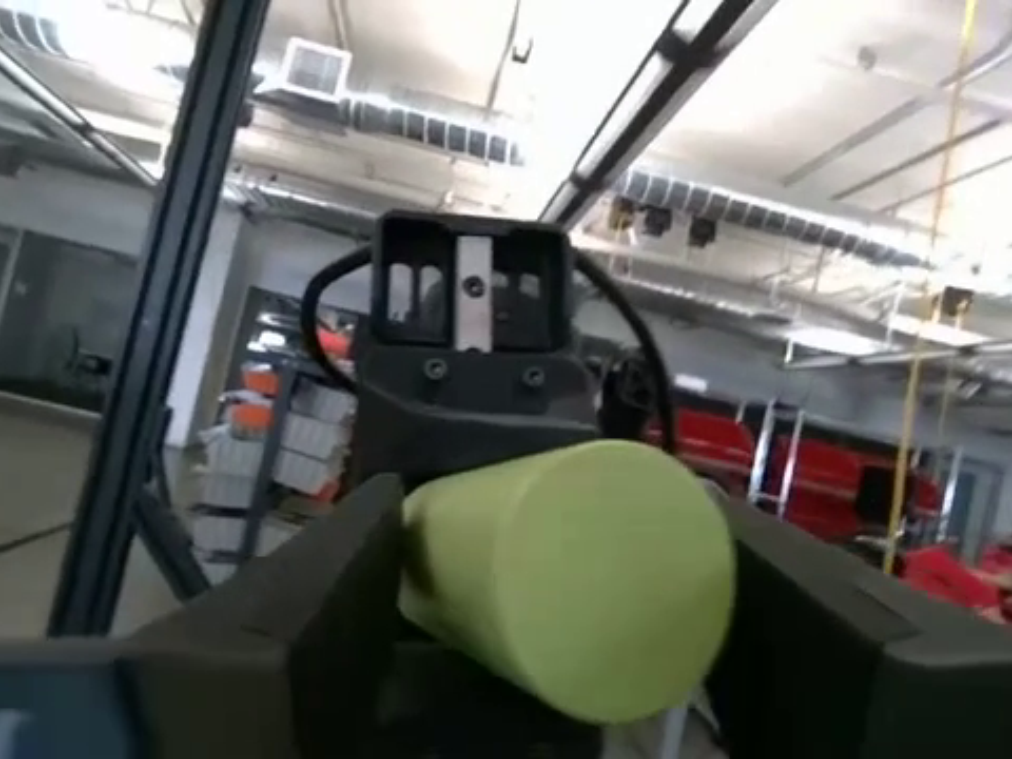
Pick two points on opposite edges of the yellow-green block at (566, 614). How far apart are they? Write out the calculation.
Actual span ≈ 2.9 cm
Endpoints: (562, 710), (574, 448)
Span in the image = √((574 - 562)² + (710 - 448)²) = 262 px
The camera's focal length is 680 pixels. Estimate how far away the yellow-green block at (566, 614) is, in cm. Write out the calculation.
Distance = focal length × actual span / span in the image = 680 × 2.9 / 262 = 7.5 cm
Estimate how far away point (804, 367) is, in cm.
471.0
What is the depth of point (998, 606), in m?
2.22
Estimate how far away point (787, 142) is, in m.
3.59
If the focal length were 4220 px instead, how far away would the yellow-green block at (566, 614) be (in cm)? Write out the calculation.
Distance = focal length × actual span / span in the image = 4220 × 2.9 / 262 = 46.7 cm
